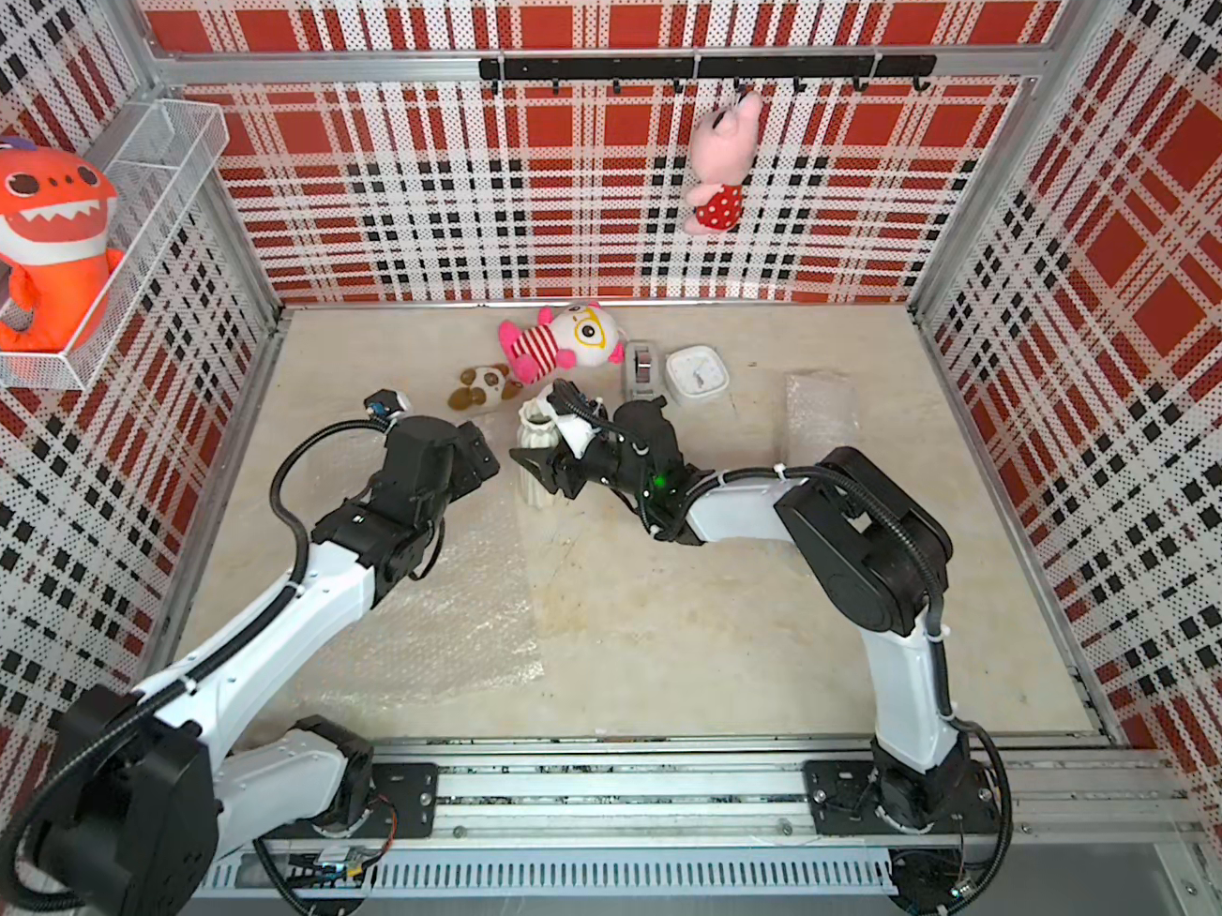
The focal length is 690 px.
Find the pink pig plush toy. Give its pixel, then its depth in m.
(724, 143), 0.926 m
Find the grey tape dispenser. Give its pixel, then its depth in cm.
(645, 358), 109.0 cm
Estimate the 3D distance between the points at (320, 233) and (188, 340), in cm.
27.6
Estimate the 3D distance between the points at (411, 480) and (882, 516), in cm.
41.1
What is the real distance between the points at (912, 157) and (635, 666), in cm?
84.9
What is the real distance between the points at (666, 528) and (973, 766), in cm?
43.3
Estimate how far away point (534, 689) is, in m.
0.83
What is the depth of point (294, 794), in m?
0.58
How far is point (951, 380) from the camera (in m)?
1.19
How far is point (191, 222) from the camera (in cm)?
104.8
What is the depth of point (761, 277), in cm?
126.5
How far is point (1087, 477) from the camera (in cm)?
88.7
